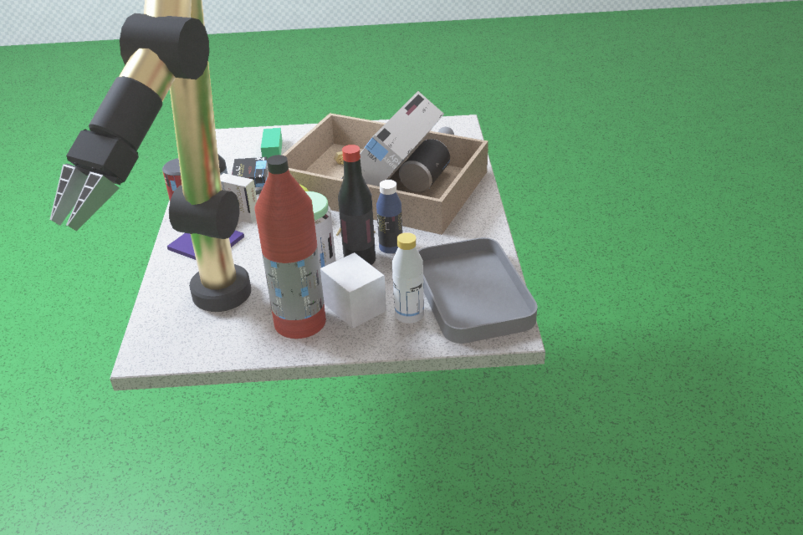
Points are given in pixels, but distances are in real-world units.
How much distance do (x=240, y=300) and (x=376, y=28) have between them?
132.60 inches

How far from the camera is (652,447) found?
6.717 feet

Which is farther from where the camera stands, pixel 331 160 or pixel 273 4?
pixel 273 4

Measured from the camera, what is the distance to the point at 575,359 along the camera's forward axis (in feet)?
7.589

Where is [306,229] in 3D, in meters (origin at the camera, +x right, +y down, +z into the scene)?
(-0.144, -0.058, 1.234)

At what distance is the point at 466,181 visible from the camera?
1639mm

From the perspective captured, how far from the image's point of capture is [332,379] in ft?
7.486

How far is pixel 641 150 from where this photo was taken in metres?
3.275

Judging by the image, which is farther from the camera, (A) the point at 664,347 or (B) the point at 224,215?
(A) the point at 664,347

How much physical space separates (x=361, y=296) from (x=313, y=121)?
2.380m

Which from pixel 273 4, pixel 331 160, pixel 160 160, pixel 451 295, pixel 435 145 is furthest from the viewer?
pixel 273 4

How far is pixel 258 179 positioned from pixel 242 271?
0.349m

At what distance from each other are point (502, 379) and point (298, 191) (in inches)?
47.67

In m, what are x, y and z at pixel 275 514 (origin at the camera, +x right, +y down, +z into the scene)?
(-0.298, 0.585, 1.924)

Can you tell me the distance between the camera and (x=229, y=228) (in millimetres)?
1341

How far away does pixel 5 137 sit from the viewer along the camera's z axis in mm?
3567

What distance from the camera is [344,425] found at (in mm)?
2142
